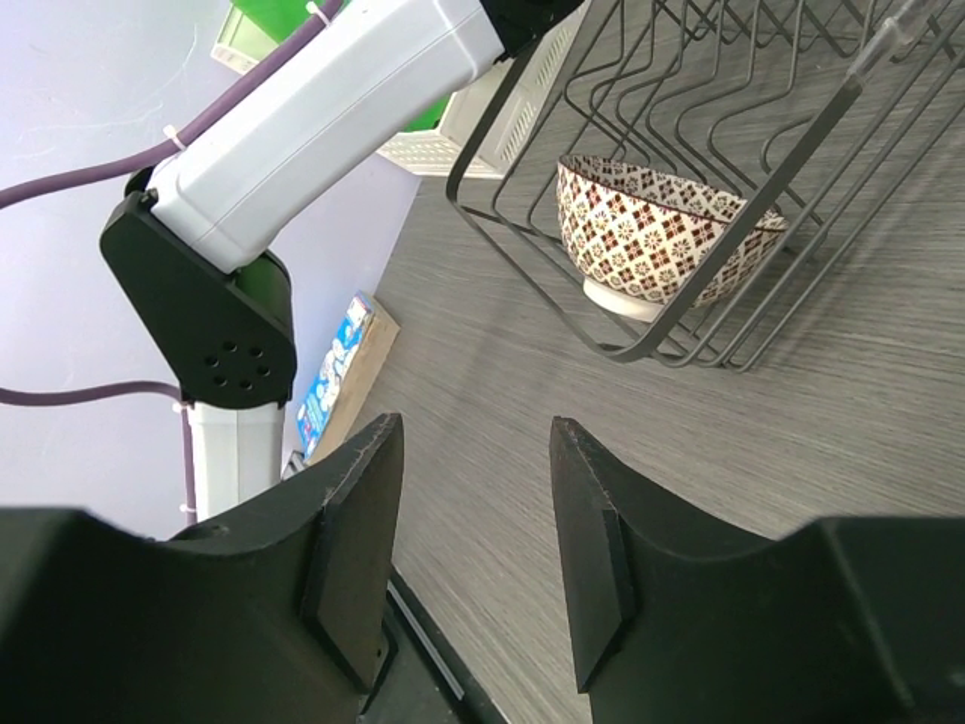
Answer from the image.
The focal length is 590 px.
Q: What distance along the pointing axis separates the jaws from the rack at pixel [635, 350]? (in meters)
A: 0.067 m.
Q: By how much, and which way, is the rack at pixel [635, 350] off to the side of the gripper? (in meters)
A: 0.061 m to the right.
